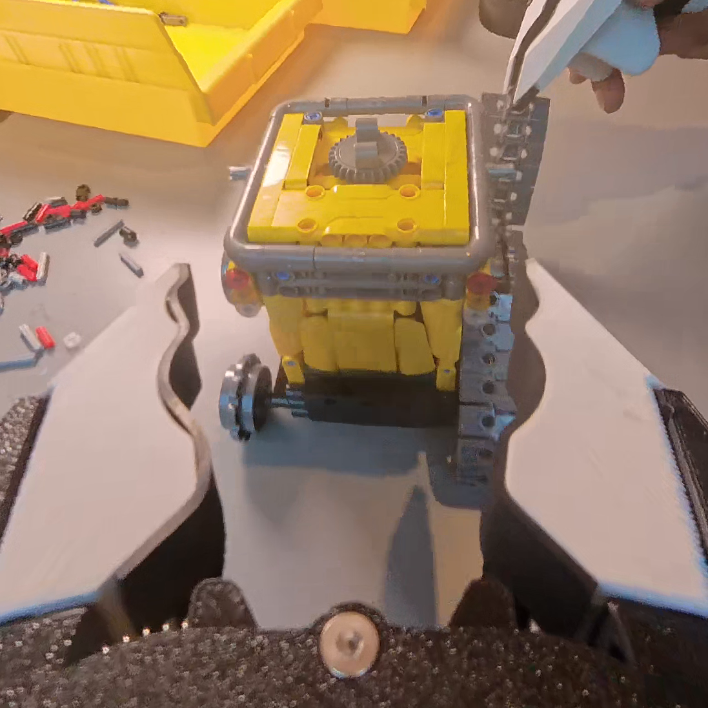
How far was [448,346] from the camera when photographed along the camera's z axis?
7.55 inches

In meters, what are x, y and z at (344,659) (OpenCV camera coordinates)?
(-0.001, 0.030, 0.055)

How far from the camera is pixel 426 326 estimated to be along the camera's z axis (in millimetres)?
185

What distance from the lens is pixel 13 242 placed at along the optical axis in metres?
0.335

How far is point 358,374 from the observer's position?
21.8 centimetres

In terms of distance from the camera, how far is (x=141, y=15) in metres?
0.293

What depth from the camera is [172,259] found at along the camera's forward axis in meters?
0.321

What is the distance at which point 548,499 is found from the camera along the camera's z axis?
0.073m

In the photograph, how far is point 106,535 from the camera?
0.226 feet

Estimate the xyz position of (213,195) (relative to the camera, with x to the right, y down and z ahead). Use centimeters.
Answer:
(-9.6, -11.2, 35.4)

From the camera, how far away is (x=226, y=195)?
1.153 ft

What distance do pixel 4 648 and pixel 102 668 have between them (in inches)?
0.56

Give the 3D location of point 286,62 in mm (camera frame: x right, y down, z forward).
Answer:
(-61, -268, 453)
